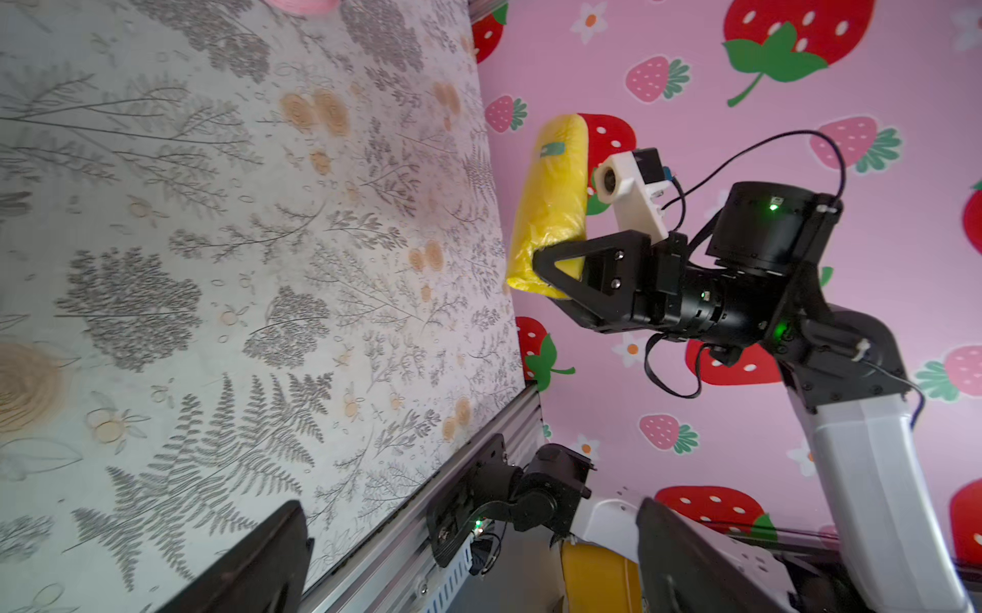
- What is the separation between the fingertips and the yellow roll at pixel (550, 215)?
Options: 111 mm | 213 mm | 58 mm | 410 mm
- 213 mm
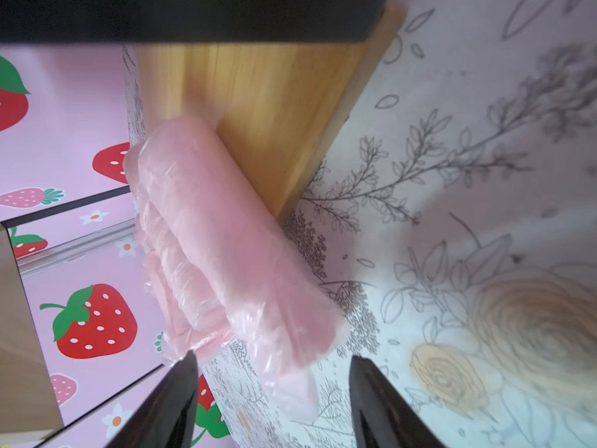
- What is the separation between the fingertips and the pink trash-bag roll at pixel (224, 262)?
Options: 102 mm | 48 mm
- 48 mm
